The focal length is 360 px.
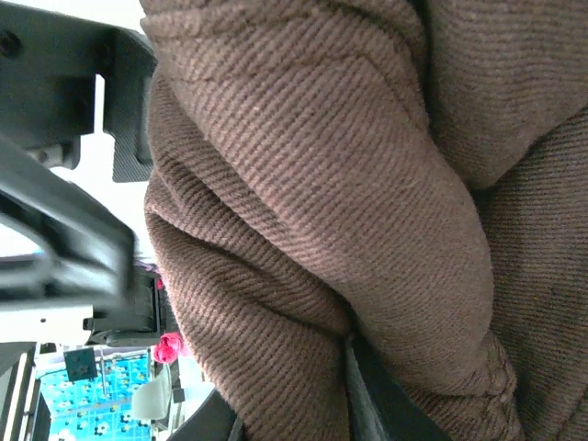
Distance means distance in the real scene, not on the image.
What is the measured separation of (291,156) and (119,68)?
0.453 feet

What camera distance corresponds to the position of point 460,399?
0.266ft

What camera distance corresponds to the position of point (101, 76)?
153mm

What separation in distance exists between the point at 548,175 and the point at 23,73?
0.527ft

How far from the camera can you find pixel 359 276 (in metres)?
0.060

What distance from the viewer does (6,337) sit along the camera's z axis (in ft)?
1.143

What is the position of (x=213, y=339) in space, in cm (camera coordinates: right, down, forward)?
(-1.4, 2.0, 6.1)

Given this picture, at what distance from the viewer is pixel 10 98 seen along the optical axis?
121mm

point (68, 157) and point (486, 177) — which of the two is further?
point (68, 157)

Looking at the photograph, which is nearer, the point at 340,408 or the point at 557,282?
the point at 340,408

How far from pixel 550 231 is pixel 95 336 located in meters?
0.419

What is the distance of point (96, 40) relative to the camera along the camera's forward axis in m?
0.141

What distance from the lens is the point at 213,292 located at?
0.205 ft

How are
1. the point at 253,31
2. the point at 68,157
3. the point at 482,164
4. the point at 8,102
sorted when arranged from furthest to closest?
1. the point at 68,157
2. the point at 8,102
3. the point at 482,164
4. the point at 253,31

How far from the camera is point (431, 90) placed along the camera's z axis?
2.63 inches

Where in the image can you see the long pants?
(322,183)

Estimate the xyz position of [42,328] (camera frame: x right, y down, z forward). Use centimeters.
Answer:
(-25.2, 10.5, 35.2)
